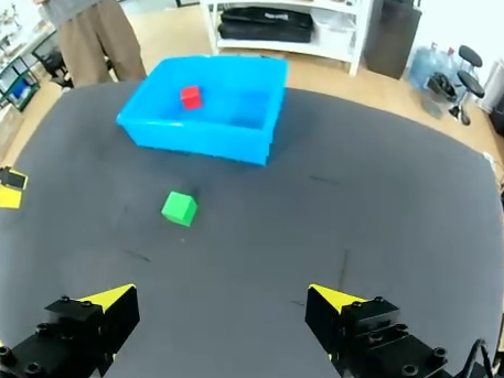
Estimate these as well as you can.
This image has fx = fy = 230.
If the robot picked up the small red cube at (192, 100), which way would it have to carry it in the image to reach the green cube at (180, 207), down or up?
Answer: down
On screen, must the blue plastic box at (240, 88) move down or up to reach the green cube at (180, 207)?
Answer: down
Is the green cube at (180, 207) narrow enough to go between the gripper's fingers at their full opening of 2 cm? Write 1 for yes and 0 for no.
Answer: 0
